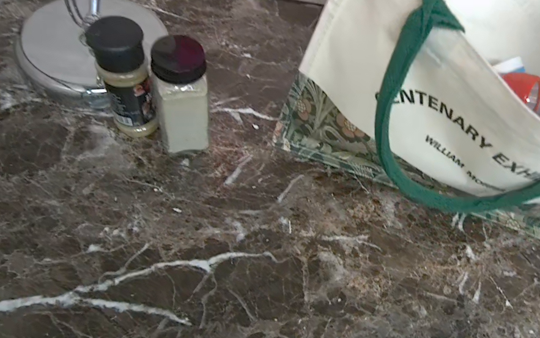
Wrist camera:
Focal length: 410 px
<question>I'd like the distance from the camera to the surface at x=441, y=219.</question>
<answer>Estimated at 16 inches.</answer>
<question>How far off is the surface at x=508, y=283 from whoever took this picture?</question>
<answer>15 inches or so.</answer>
<question>does the camera sit more than 30 inches from the surface at x=213, y=336
Return a boolean.</question>
<answer>false</answer>
<question>is the camera less than 8.9 inches away from the surface at x=525, y=256
Return a boolean.</question>
<answer>false</answer>
